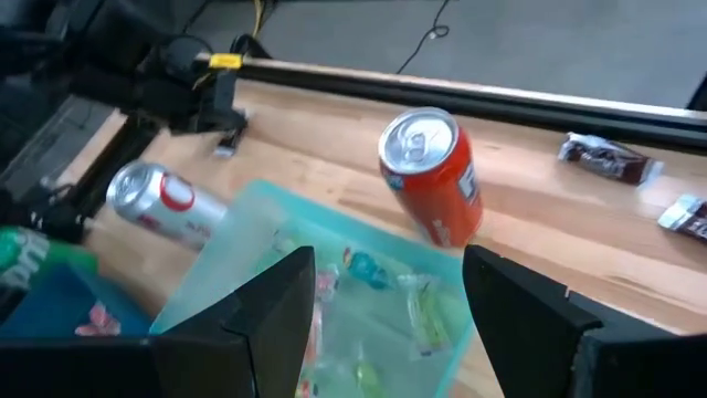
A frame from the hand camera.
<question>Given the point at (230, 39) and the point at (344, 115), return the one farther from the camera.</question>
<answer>The point at (230, 39).</answer>
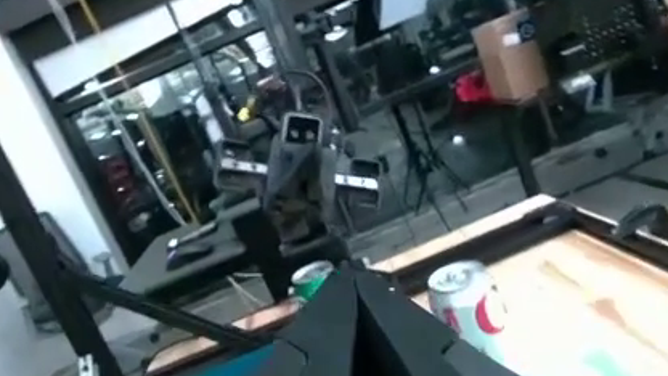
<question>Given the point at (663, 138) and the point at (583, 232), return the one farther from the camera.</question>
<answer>The point at (663, 138).</answer>
